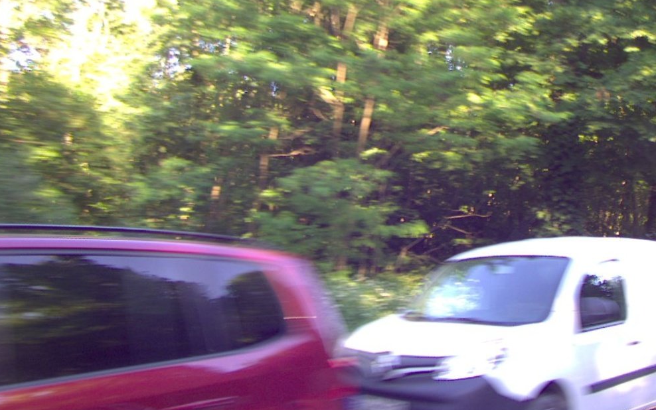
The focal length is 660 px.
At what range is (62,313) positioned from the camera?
2671 millimetres

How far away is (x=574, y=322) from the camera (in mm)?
4857

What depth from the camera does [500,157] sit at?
17.2 metres

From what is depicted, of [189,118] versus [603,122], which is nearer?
[603,122]

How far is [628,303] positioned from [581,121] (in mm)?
10490

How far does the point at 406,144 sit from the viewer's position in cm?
1456

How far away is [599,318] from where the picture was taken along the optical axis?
492 centimetres

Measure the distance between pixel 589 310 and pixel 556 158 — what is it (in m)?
13.5

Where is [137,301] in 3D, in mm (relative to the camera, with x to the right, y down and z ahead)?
(-802, 399, 2818)

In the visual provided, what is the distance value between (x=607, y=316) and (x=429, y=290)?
164 centimetres

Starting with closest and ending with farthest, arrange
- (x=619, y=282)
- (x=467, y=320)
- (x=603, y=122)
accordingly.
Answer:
(x=467, y=320)
(x=619, y=282)
(x=603, y=122)

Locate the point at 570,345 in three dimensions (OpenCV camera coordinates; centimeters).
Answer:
(180, 99, 471)

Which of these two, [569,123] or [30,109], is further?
[569,123]

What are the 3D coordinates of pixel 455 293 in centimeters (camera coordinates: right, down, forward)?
(111, 74, 562)

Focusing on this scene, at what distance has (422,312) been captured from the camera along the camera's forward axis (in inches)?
224

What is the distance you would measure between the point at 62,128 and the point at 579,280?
1314cm

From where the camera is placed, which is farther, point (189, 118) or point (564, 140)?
point (189, 118)

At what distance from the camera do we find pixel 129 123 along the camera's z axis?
65.3 feet

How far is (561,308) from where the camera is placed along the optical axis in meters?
4.86

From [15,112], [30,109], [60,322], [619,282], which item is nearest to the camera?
[60,322]

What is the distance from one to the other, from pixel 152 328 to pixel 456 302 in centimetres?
316

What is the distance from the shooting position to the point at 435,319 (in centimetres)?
539

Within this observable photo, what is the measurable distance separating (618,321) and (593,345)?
0.47 m
